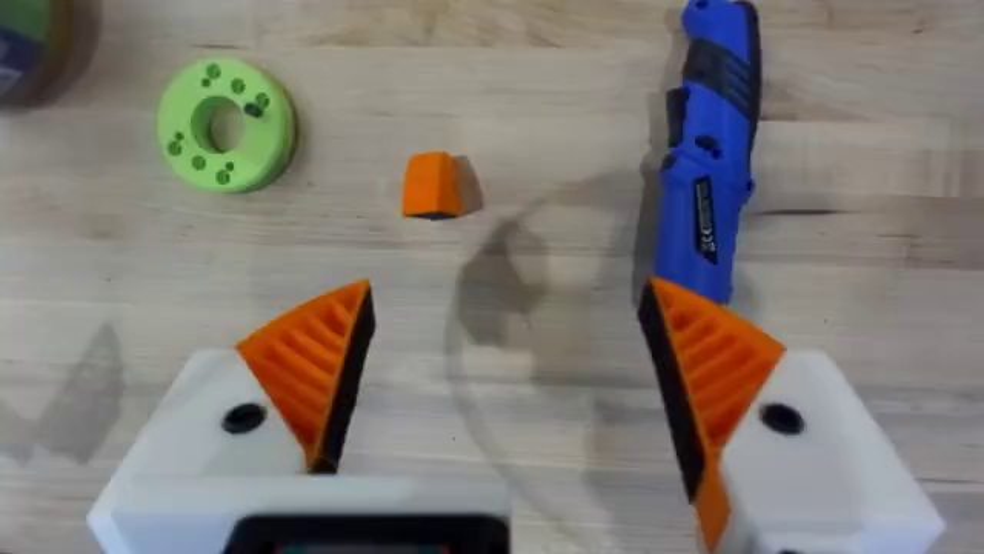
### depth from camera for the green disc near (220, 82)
36.5 cm

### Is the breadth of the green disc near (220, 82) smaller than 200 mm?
Yes

